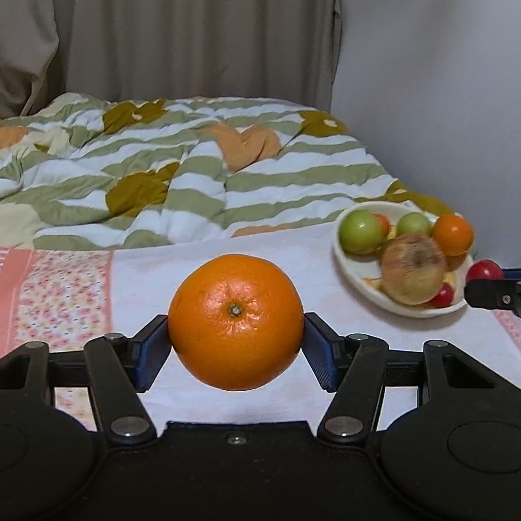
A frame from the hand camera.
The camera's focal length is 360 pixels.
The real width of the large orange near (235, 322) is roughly 0.053m.
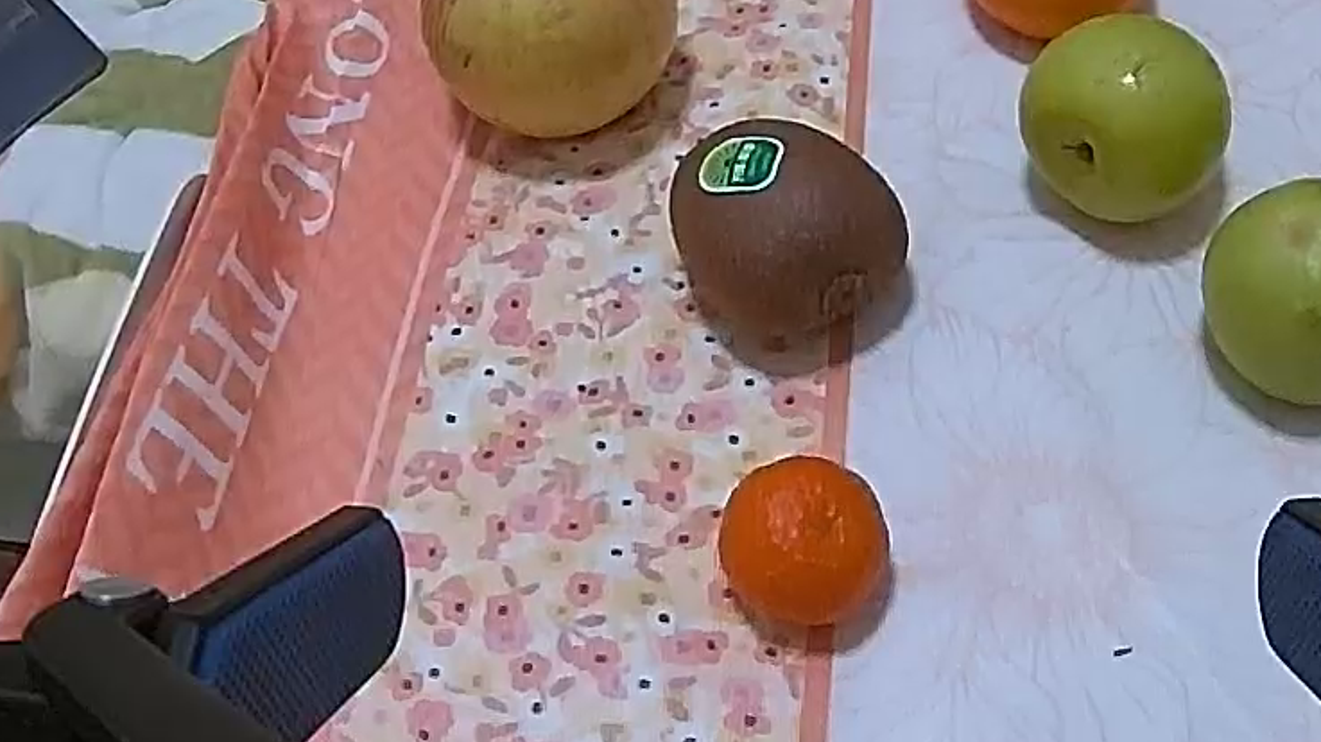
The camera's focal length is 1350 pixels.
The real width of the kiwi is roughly 0.053m.
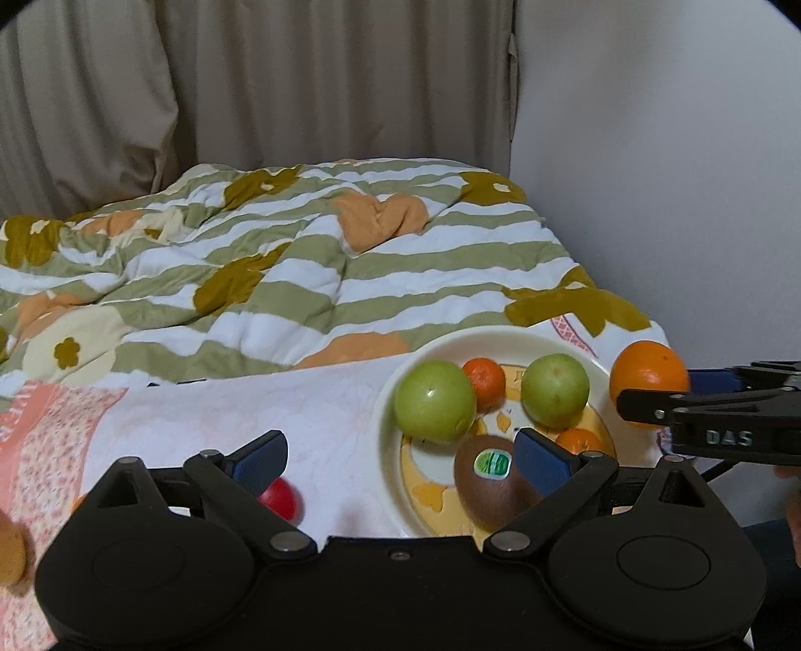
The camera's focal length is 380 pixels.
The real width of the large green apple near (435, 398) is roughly 0.053m.
